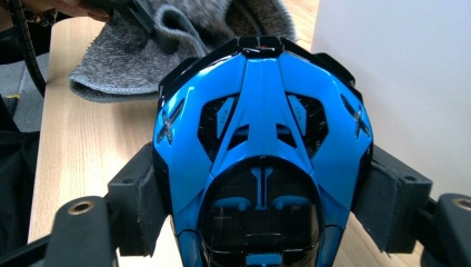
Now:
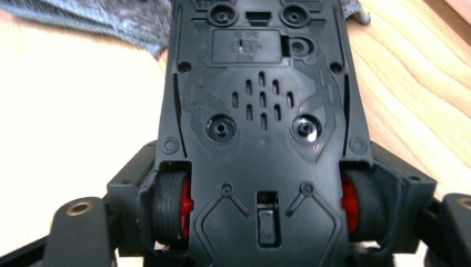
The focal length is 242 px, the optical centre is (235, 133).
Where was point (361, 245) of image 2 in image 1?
out of view
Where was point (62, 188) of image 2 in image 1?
out of view
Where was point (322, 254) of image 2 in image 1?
out of view
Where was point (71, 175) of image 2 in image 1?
out of view
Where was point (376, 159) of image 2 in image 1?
on the gripper
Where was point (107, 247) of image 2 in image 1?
on the gripper
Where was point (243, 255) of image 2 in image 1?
out of view
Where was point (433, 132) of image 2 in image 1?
out of view
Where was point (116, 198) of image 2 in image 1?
on the gripper
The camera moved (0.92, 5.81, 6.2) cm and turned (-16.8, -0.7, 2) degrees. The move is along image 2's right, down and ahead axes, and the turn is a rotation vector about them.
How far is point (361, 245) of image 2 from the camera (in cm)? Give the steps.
Same point in image 1: out of view, so can't triangulate
Depth ≈ 6.8 cm
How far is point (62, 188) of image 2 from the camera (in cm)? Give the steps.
Same point in image 1: out of view, so can't triangulate
Depth ≈ 11.1 cm
